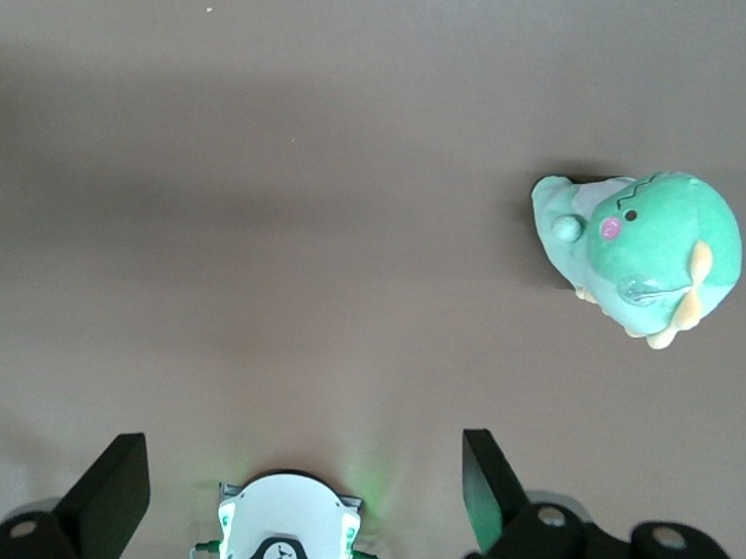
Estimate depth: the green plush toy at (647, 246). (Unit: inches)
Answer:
about 14.7 in
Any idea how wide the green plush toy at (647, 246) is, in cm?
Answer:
about 15.4 cm
